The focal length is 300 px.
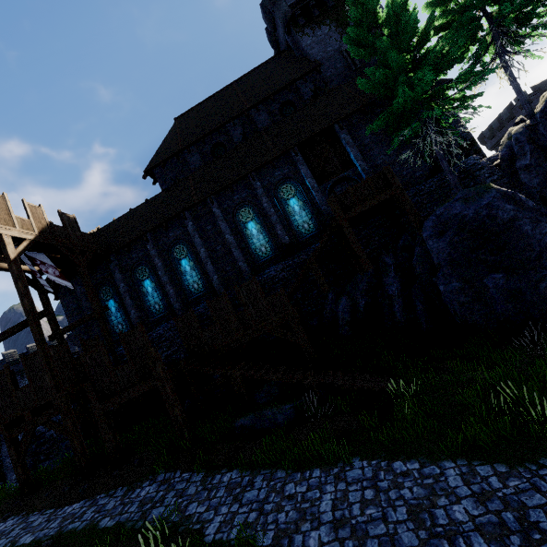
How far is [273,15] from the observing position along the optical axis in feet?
78.8

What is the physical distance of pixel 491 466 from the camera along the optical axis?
632 centimetres

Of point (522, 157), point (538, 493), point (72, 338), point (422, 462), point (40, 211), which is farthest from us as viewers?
point (72, 338)

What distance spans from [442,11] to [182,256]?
19.8 meters

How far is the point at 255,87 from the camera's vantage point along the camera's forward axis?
2374 centimetres

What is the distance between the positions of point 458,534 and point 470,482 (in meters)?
1.32

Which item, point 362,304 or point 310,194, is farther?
point 310,194

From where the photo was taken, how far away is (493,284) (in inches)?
468

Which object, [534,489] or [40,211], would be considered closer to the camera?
[534,489]

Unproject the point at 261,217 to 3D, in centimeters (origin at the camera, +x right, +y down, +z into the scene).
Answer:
(-77, -353, 1849)

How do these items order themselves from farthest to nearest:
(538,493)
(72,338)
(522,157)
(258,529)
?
(72,338) > (522,157) > (258,529) > (538,493)

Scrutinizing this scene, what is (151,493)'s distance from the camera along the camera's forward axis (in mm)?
9273

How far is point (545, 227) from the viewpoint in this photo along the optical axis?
11.1m

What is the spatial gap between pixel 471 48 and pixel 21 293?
26.3 meters

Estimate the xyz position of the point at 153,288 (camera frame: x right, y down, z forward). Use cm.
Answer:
(-799, 97, 1960)

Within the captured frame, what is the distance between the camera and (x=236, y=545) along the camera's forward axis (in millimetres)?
6044

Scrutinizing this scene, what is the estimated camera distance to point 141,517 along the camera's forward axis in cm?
830

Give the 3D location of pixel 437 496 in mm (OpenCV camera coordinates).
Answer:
(3316, 4513, 5977)

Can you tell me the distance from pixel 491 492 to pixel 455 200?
34.3 feet

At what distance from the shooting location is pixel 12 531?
9618 millimetres

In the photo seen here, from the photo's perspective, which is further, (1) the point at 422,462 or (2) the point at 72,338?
(2) the point at 72,338

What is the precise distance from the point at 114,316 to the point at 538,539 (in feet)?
70.3

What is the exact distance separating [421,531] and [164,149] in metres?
26.4
